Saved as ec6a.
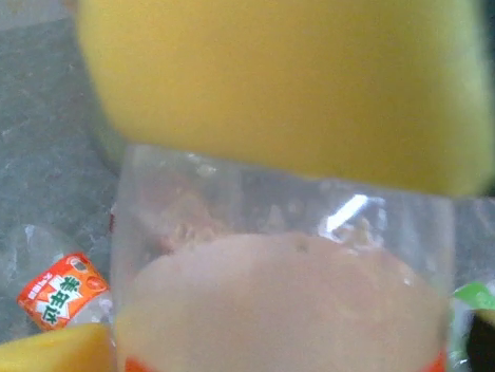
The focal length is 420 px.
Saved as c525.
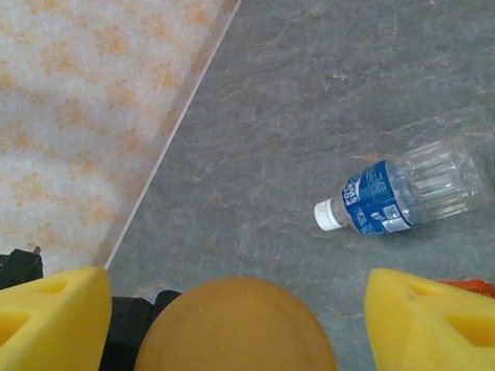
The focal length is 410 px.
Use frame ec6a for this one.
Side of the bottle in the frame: left.
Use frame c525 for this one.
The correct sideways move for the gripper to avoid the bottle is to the left.
